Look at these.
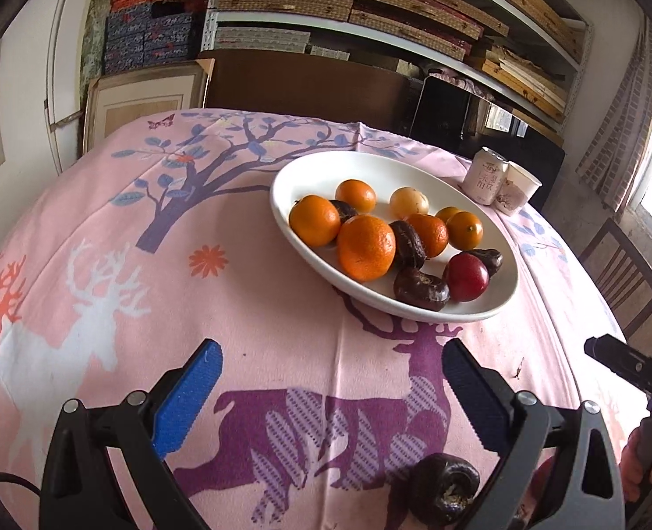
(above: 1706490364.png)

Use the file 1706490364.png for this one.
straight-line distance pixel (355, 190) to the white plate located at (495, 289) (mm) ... 159
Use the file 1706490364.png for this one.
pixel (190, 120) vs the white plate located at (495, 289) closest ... white plate located at (495, 289)
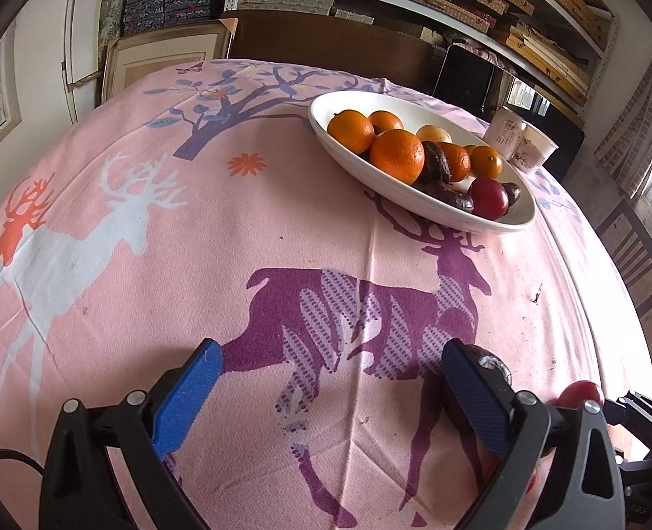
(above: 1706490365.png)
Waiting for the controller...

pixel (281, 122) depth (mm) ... 255
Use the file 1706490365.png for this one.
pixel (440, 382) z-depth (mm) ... 125
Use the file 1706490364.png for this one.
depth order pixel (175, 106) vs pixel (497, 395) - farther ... pixel (175, 106)
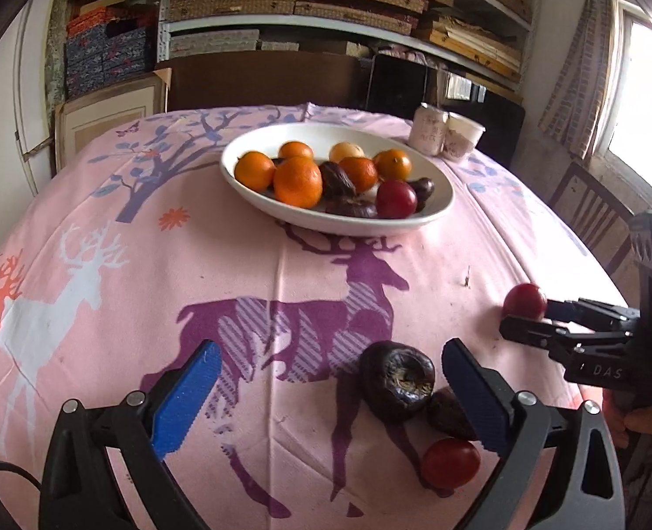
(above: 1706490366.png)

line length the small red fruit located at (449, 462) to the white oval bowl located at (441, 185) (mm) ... 277
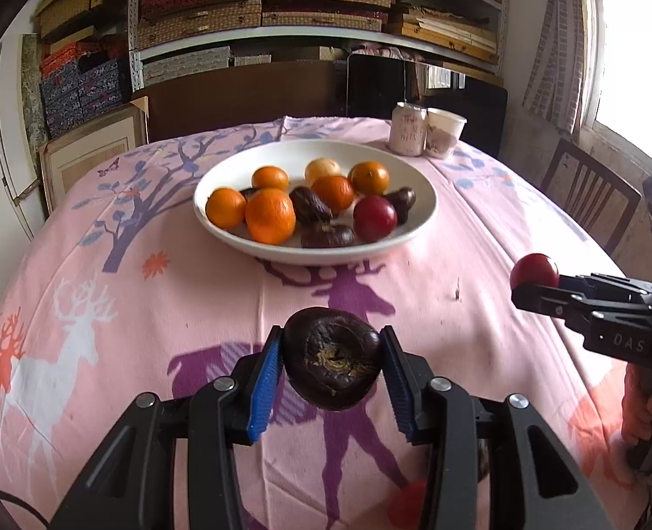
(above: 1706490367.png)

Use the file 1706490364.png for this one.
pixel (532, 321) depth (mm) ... 220
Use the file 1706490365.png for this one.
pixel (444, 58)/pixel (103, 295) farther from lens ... pixel (444, 58)
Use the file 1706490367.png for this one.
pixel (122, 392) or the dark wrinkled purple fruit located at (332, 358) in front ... dark wrinkled purple fruit located at (332, 358)
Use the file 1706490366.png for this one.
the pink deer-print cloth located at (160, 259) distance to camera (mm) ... 183
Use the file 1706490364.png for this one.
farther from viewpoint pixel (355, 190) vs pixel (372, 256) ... pixel (355, 190)
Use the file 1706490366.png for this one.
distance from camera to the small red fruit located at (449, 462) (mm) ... 93
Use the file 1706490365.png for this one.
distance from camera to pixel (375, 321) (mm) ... 141
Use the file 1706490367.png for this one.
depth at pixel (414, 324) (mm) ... 185
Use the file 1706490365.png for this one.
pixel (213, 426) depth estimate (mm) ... 93
